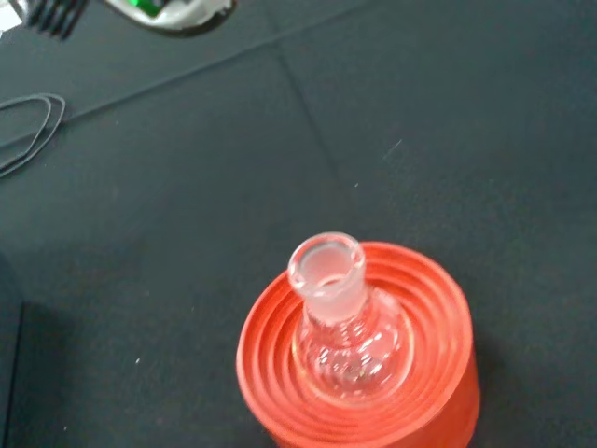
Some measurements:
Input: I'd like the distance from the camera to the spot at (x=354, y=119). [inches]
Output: 16.2
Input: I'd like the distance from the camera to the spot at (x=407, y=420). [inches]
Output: 8.0
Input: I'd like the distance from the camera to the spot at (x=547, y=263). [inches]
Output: 11.2
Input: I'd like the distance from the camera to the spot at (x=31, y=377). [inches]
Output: 13.1
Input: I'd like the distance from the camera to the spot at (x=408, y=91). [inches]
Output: 16.3
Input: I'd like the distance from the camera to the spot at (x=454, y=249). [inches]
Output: 12.1
